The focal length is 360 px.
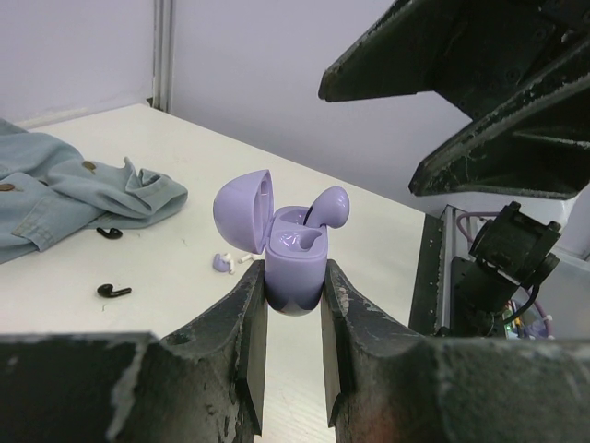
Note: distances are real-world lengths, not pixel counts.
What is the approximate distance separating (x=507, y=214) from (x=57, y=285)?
506 millimetres

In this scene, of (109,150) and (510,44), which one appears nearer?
(510,44)

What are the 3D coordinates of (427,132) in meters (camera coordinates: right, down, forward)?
(0.255, -0.178, 0.721)

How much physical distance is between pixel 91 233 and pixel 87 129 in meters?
0.321

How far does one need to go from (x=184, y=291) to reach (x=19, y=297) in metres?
0.156

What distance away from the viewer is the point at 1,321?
0.326m

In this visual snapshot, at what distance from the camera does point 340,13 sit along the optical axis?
67.6 cm

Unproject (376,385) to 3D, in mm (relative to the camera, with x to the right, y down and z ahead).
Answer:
(11, 23, 51)

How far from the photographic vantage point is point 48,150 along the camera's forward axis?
499mm

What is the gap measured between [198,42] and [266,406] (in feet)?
2.523

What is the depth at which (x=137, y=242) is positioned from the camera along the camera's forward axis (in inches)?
17.94

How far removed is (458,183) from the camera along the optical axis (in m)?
0.127

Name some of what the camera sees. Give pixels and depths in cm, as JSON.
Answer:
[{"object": "open lilac charging case", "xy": [295, 263], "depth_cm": 10.8}, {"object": "lilac earbud", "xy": [331, 208], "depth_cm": 12.7}]

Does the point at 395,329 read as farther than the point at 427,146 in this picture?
No

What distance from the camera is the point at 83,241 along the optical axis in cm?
43.2

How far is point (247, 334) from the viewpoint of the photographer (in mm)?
80

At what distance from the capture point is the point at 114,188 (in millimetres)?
454
